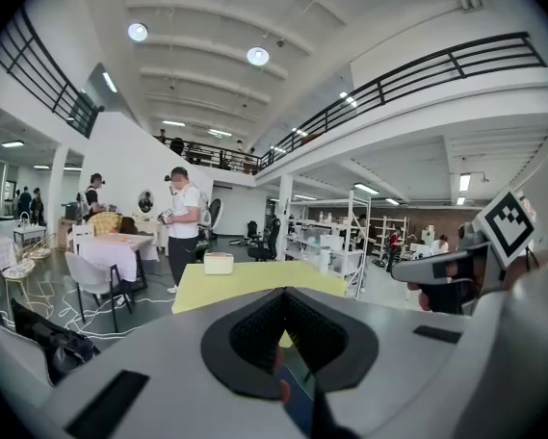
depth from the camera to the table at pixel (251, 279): 1.0 meters
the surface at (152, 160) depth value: 3.0 meters
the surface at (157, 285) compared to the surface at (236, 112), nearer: the surface at (157, 285)
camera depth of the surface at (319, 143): 2.5 meters
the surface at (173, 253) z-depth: 1.5 meters
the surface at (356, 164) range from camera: 2.9 meters
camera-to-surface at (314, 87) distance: 3.1 meters
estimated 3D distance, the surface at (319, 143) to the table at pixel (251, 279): 2.6 meters
